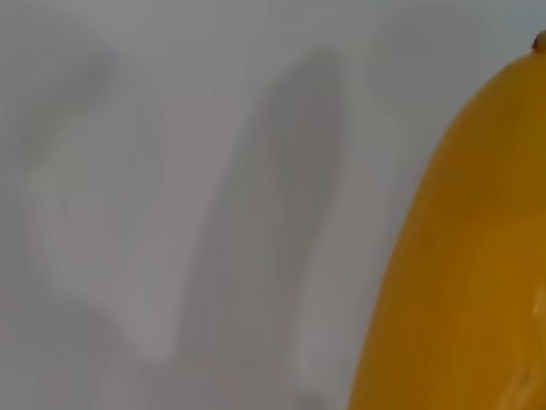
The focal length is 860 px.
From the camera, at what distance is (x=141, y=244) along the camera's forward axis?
27.5cm

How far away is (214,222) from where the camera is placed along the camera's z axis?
28.0 centimetres

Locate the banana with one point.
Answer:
(495, 294)

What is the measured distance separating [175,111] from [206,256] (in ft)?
0.158

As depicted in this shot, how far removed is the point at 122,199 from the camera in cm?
27.3

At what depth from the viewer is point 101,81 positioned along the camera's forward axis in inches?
10.68

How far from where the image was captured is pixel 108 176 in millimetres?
272

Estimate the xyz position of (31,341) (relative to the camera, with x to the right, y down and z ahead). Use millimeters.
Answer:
(-75, 43, 267)

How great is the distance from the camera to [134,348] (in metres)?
0.274

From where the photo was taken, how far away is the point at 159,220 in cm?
27.6

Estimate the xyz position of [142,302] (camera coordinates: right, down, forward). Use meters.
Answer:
(-0.042, 0.031, 0.275)

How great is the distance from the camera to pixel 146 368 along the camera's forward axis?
27.5cm

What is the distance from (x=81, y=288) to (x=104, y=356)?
0.023 m
